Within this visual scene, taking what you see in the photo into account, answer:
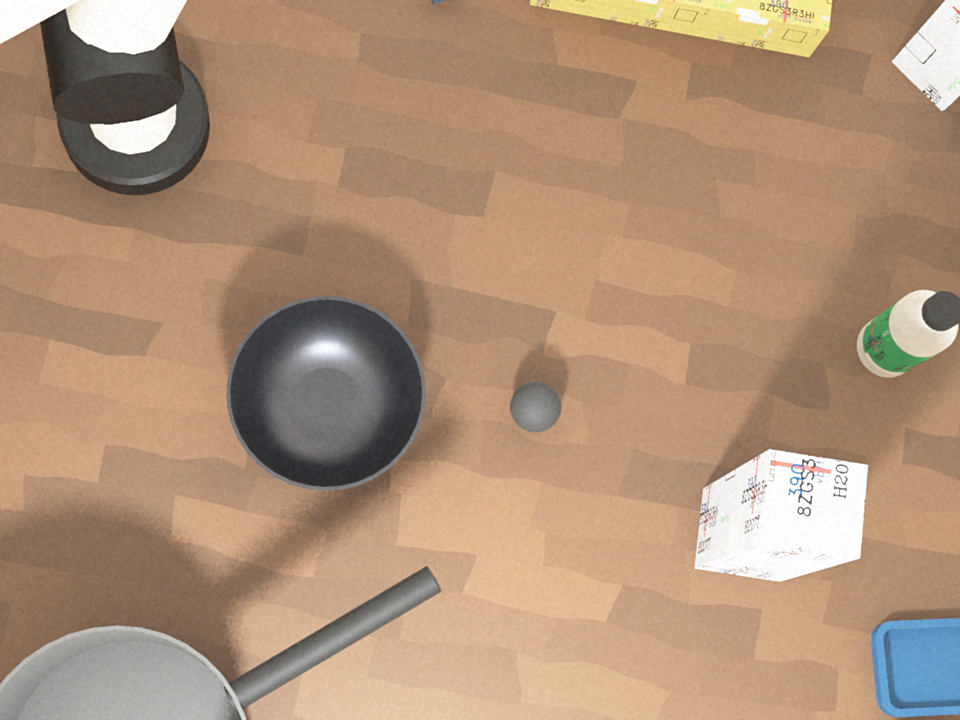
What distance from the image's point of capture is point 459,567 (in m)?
1.306

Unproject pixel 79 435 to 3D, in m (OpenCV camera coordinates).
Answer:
(-0.327, 0.062, 1.298)

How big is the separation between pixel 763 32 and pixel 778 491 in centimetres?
46.8

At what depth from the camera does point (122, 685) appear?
125.5cm

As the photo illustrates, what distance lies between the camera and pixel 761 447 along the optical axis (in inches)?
53.30

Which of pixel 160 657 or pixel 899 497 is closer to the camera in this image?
pixel 160 657

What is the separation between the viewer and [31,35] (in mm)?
1369

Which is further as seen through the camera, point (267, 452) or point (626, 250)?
point (626, 250)

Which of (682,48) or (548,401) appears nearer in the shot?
(548,401)

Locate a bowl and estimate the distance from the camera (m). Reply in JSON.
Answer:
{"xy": [326, 393], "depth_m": 1.322}

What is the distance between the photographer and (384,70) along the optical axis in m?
1.394

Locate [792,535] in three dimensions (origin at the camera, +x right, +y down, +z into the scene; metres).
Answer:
(0.222, 0.125, 1.131)

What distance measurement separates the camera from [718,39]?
143.0cm

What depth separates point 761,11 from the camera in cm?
137.8

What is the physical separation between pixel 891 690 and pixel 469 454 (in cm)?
40.0

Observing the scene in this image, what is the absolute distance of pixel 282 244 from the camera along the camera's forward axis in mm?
1351

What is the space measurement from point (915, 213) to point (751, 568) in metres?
0.370

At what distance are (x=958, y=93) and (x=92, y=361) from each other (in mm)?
782

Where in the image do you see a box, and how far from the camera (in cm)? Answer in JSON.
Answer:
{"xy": [782, 516], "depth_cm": 113.3}
